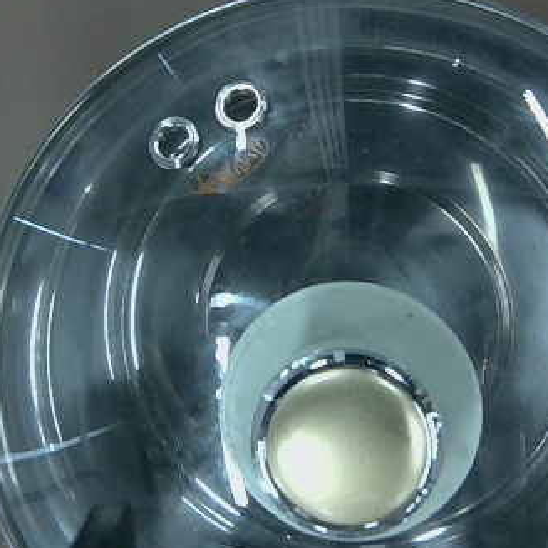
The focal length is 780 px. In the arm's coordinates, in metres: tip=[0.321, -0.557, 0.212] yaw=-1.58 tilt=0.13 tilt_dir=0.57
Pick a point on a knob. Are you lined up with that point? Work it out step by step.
Knob: at (352, 451)
Where the gripper would land: (366, 488)
Offset right in the picture ≈ -0.003 m
Offset up in the picture ≈ 0.008 m
Picture right, in the arm's axes = (cos(yaw), sin(yaw)) = (cos(-1.58), sin(-1.58)) = (-0.009, -1.000)
Picture up, in the arm's axes = (-sin(yaw), cos(yaw)) = (1.000, -0.009)
Move = offset right × picture right + offset up × picture up = -0.003 × (-0.009, -1.000) + 0.008 × (1.000, -0.009) = (0.008, 0.003) m
Goal = tip + move = (0.321, -0.557) + (0.008, 0.003) = (0.329, -0.554) m
Distance to move = √(0.008² + 0.003²) = 0.009 m
Lined up (within 0.02 m)? 0.009 < 0.02, so yes
